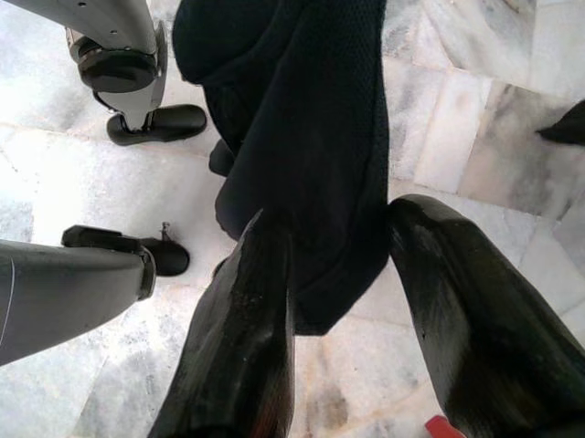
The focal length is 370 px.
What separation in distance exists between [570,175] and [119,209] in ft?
3.380

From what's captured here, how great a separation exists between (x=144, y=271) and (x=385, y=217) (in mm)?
376

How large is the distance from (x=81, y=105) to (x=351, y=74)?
0.763m

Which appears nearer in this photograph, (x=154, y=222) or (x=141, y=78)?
(x=141, y=78)

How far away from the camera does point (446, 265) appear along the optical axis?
0.218 ft

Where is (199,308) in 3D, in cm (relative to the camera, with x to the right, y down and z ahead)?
(-1.8, 1.8, 6.9)

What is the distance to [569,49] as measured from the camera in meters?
0.913

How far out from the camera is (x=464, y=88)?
0.858 metres

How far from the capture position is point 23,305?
22.7cm

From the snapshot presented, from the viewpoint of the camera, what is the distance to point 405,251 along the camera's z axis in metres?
0.083

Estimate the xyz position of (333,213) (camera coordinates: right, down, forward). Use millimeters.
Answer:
(11, 0, 98)

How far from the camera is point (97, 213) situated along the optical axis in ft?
2.281

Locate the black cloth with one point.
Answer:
(311, 137)

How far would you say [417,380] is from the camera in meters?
0.792

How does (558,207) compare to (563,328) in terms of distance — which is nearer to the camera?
(563,328)

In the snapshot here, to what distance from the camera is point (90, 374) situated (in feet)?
2.253

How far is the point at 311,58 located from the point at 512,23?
1.059 m

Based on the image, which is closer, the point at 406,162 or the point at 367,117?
the point at 367,117
